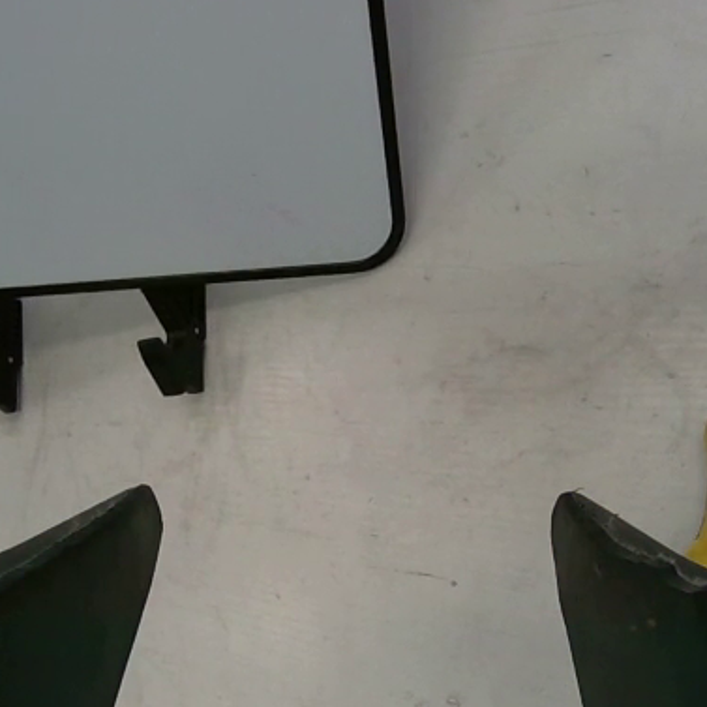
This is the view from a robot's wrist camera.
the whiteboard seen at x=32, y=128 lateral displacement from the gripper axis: 15.2 cm left
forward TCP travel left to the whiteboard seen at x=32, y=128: 22.5 cm
